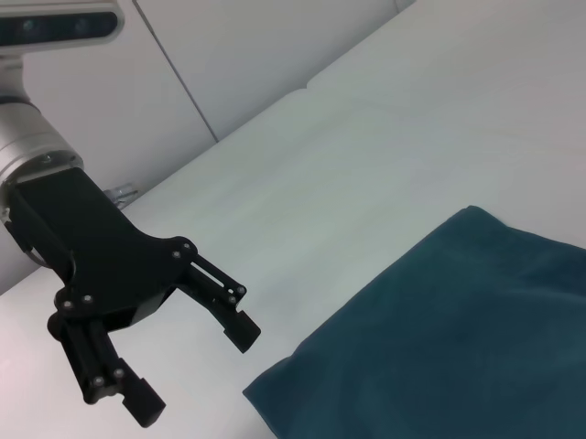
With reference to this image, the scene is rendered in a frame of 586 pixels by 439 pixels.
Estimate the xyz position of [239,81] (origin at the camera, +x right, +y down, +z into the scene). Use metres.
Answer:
(-0.091, -0.214, 0.851)

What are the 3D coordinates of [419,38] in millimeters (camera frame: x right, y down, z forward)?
(174, -263, 803)

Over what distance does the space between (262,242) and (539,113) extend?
30.2 centimetres

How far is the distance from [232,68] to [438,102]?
1.118 ft

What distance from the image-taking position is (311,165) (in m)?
0.66

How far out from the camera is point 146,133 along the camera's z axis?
80.6 cm

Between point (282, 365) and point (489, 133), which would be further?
point (489, 133)

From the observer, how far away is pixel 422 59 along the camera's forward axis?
0.74m

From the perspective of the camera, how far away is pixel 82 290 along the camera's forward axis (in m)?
0.28

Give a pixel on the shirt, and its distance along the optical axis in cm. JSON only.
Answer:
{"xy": [459, 347], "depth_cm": 37.9}

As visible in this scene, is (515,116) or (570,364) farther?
(515,116)

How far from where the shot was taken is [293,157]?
0.70 metres

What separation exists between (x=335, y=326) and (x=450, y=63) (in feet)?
1.36

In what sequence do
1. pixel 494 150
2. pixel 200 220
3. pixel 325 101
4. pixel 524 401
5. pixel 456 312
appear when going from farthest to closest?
pixel 325 101 → pixel 200 220 → pixel 494 150 → pixel 456 312 → pixel 524 401

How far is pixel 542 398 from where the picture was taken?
0.33 meters

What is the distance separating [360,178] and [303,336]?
8.18 inches

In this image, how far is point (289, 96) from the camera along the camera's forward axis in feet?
2.82

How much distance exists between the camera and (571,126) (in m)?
0.51
